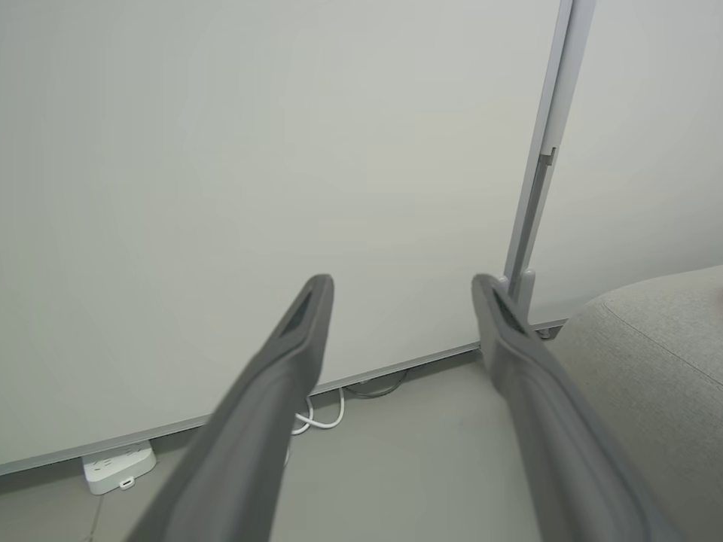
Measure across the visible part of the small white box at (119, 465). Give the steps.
Actual size ≈ 6.4 cm
Edge pixels: (115, 448), (126, 488)
Size in the image = √((126 - 115)² + (488 - 448)²) = 41 px
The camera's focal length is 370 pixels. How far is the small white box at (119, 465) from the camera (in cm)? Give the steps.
Depth = focal length · actual size / size in the image = 370 · 6.4 / 41 = 57.8 cm
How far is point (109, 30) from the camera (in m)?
0.363
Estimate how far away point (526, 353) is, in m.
0.075
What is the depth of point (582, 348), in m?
0.516
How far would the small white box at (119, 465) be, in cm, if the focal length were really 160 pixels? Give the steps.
Depth = focal length · actual size / size in the image = 160 · 6.4 / 41 = 25.0 cm
